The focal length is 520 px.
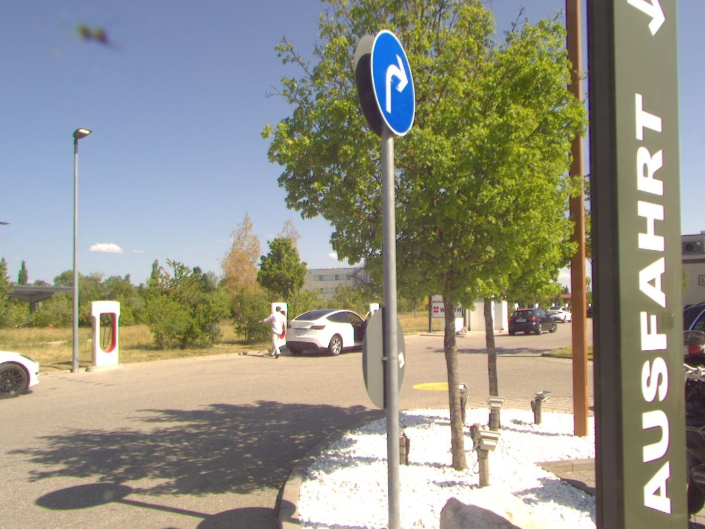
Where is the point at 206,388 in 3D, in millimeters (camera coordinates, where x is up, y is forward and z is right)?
(-2423, 10582, -2958)

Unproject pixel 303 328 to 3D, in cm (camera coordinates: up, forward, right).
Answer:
(-219, 1831, -171)

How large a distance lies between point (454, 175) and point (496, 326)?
3.02 meters

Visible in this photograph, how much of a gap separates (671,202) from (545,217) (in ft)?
5.79

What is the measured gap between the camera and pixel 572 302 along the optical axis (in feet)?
17.7

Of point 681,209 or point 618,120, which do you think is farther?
point 681,209

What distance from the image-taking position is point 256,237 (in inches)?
1803

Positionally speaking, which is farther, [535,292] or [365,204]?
[535,292]

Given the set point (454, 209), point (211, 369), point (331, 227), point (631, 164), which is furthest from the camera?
point (211, 369)

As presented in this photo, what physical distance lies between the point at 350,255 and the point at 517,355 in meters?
12.9

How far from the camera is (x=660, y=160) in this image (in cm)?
219

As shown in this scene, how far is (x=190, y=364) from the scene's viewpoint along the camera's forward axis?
51.7 feet

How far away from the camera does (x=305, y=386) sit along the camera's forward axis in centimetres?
1044

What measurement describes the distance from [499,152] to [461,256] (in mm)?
868

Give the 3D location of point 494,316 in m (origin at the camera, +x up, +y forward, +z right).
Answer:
(-0.56, 5.74, 1.59)

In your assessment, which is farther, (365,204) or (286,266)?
(286,266)

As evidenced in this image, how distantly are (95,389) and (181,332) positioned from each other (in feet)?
27.3

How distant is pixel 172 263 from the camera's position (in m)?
45.0

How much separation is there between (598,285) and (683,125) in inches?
33.4

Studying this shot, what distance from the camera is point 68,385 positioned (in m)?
11.7

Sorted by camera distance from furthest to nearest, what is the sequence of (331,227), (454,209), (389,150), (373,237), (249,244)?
(249,244), (331,227), (373,237), (454,209), (389,150)

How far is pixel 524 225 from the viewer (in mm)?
4037

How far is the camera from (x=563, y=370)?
39.4ft
